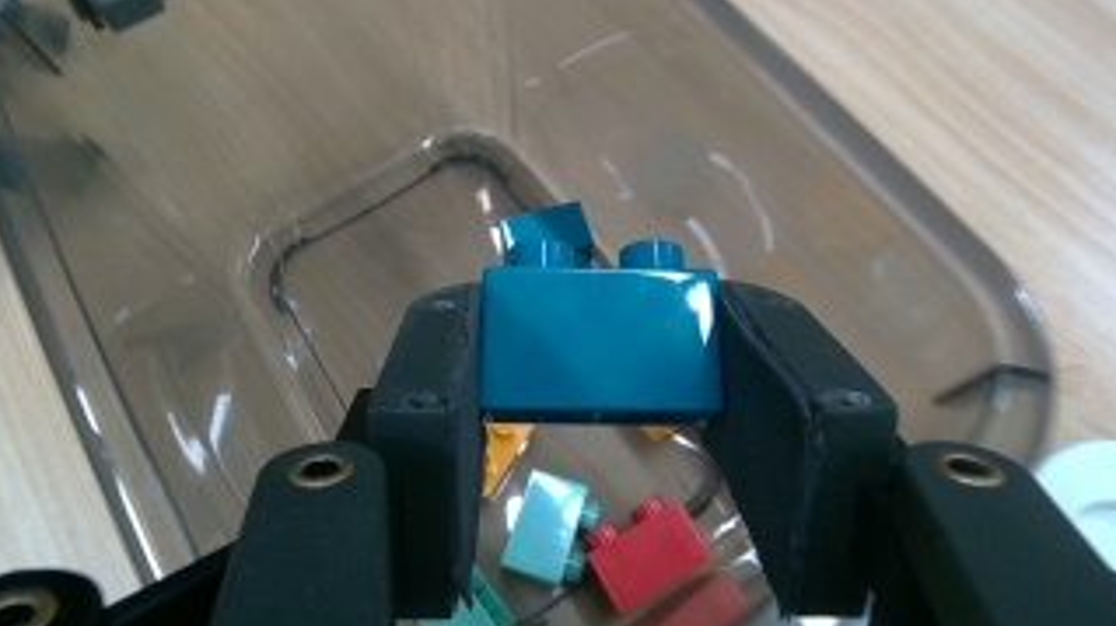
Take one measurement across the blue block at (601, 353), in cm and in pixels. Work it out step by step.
Actual size ≈ 1.9 cm
Opposite edges: (601, 271), (601, 421)
Apparent size = 421 - 271 = 150 px
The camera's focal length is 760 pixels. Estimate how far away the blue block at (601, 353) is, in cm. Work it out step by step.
Depth = focal length × actual size / apparent size = 760 × 1.9 / 150 = 9.6 cm
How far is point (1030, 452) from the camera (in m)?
0.13
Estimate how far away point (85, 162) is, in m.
0.21
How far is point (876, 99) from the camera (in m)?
0.32
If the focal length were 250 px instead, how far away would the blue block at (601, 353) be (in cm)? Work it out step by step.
Depth = focal length × actual size / apparent size = 250 × 1.9 / 150 = 3.2 cm
